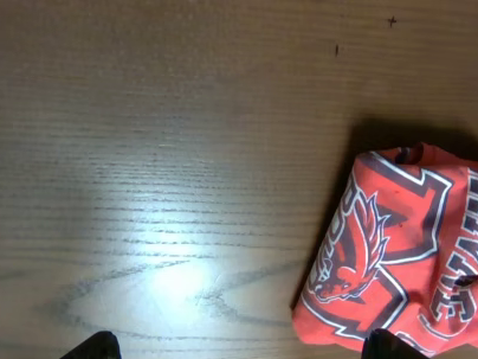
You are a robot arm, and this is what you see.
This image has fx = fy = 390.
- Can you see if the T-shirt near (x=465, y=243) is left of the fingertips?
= no
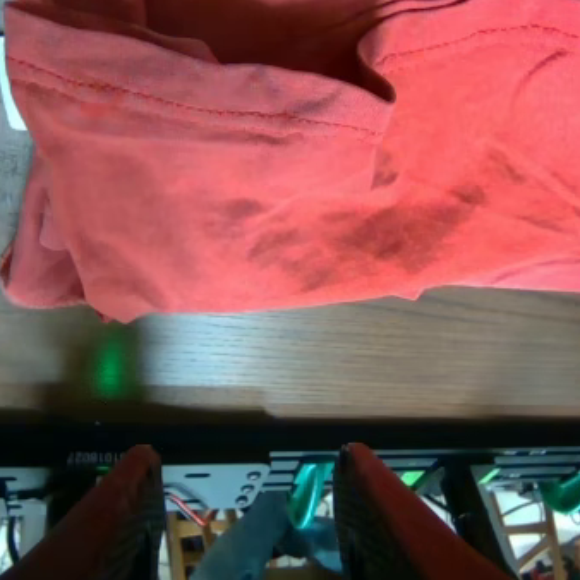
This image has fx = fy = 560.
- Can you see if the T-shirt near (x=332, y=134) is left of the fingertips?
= no
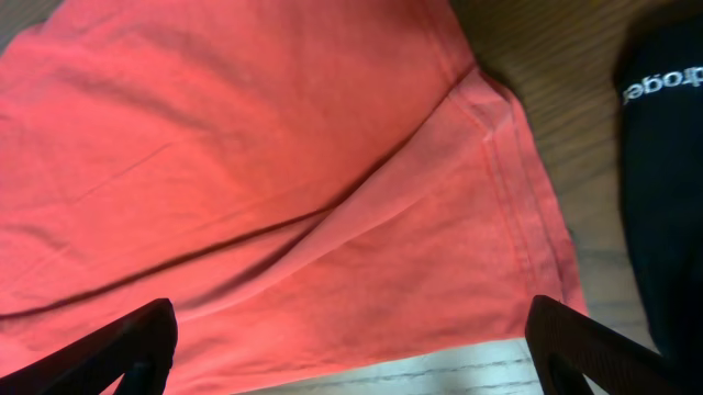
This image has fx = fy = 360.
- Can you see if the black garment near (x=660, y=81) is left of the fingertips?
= no
